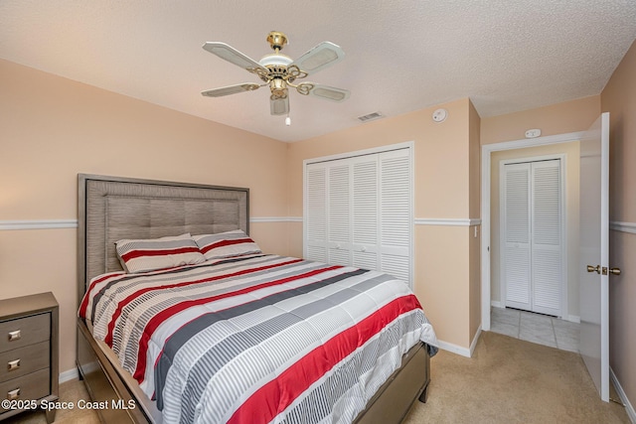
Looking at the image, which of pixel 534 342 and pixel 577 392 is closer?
pixel 577 392

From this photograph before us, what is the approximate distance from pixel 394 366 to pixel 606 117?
2.25 metres

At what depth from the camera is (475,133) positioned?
9.53ft

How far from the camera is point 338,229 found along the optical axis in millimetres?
3717

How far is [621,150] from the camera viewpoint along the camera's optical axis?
201cm

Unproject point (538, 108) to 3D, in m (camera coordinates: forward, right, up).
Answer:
(2.81, 2.33, 1.09)

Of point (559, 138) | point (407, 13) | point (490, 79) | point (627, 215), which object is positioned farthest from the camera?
point (559, 138)

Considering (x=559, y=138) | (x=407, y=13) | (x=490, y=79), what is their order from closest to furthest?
(x=407, y=13) < (x=490, y=79) < (x=559, y=138)

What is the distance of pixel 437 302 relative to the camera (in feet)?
9.23

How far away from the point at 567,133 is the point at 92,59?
4257 millimetres

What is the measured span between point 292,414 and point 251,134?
11.3 feet

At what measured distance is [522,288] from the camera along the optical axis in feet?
12.3

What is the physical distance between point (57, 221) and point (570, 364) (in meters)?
4.67

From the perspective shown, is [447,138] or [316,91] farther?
[447,138]

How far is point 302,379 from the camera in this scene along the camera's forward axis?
3.44ft

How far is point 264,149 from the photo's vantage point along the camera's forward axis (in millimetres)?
3938

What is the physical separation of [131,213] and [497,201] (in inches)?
182

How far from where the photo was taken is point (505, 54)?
1.91 meters

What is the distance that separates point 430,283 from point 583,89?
2.28 m

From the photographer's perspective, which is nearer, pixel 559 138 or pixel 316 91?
pixel 316 91

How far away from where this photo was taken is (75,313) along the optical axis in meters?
2.29

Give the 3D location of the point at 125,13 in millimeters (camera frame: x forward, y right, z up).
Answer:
(1544, -1117, 1155)

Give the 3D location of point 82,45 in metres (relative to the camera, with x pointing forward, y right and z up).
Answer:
(1.84, -1.62, 1.15)
